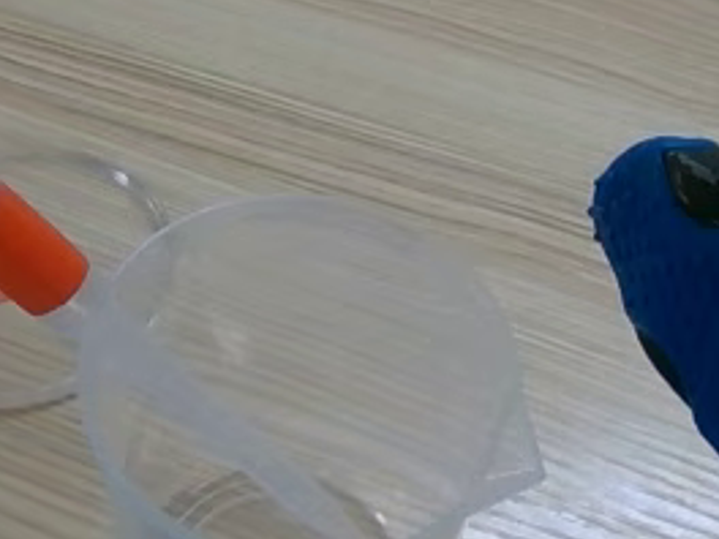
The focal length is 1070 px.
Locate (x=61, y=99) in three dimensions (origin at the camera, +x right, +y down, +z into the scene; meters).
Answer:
(-0.101, -0.058, 0.351)

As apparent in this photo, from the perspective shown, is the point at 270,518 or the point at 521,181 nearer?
the point at 270,518

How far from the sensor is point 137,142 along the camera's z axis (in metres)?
0.342

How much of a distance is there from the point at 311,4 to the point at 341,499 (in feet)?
0.661

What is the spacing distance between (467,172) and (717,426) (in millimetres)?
254

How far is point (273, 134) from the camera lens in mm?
353

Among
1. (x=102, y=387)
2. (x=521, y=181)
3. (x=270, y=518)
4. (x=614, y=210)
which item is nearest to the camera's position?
(x=614, y=210)

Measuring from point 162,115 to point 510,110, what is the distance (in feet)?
0.396

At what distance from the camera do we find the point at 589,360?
311 mm

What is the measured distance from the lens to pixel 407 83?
37.6cm

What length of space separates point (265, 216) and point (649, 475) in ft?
0.452

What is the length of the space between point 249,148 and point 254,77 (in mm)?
35

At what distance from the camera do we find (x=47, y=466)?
26.9cm

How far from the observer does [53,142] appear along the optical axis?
0.338 meters

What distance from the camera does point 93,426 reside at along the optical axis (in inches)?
6.96

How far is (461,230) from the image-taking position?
1.101 ft

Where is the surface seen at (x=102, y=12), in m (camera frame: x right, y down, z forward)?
(-0.095, -0.095, 0.382)

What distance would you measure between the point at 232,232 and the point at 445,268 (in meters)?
0.043

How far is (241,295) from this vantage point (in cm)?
24.1

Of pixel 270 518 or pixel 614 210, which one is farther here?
pixel 270 518

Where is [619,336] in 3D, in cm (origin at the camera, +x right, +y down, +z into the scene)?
(7.4, 1.8, 31.7)

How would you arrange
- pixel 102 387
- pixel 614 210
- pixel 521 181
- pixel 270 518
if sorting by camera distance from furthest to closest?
pixel 521 181
pixel 270 518
pixel 102 387
pixel 614 210

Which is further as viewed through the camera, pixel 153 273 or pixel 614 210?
pixel 153 273
